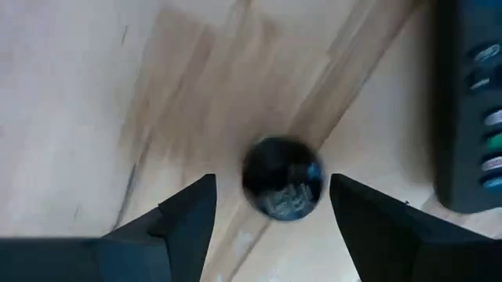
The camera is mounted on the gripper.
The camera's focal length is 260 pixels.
end effector move to the remote at x=471, y=110 (L/R, U/D, F/B): Right: 78 mm / up: 33 mm / forward: 4 mm
